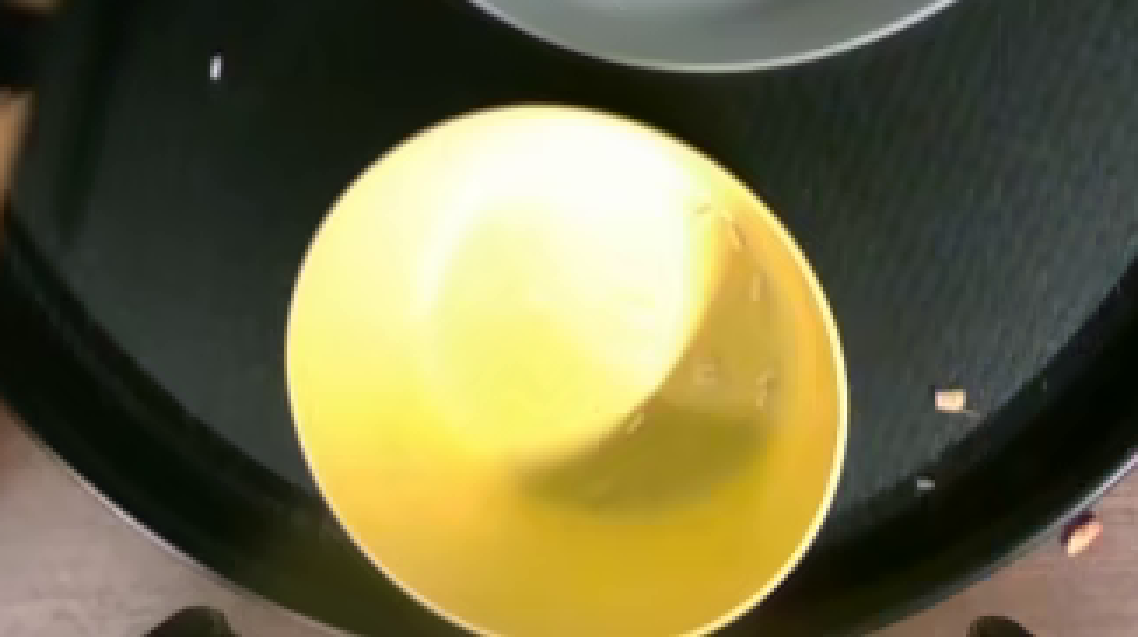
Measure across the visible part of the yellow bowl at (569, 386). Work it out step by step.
True span ≈ 12.5 cm
Edge pixels: (288, 381), (845, 381)
Span in pixels = 845 − 288 = 557 px
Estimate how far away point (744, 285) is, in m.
0.262
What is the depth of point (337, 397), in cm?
27.1
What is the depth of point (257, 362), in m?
0.309
